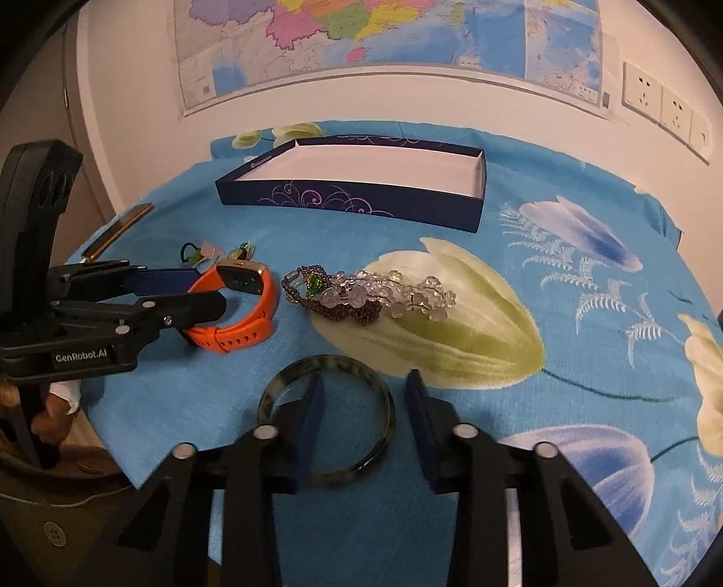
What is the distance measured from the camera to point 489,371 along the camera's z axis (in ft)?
0.415

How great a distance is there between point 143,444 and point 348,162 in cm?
38.4

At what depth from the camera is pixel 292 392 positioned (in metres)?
0.128

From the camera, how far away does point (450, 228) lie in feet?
0.714

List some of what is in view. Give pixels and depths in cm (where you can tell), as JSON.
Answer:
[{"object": "shallow dark-blue tray", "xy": [362, 206], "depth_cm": 23.5}, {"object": "phone", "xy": [119, 230]}, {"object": "mottled bangle", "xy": [357, 366]}]

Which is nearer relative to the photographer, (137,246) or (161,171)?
(137,246)

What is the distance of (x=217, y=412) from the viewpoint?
12.0cm

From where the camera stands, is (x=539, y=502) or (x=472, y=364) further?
(x=472, y=364)

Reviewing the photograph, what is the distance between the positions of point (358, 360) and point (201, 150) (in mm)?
758

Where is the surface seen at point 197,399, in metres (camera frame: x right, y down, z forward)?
(-0.089, 0.047, 0.125)

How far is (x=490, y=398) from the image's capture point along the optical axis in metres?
0.117

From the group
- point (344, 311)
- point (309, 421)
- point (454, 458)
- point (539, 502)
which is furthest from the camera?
point (344, 311)

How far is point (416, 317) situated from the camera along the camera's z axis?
6.09 inches

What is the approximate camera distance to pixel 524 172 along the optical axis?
331 millimetres

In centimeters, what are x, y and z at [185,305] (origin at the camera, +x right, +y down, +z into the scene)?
(-9.4, -0.4, 12.5)

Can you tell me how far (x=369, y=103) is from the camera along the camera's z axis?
380 millimetres

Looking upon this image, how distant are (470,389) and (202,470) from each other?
0.377 ft

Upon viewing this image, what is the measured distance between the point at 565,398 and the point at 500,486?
0.090 meters
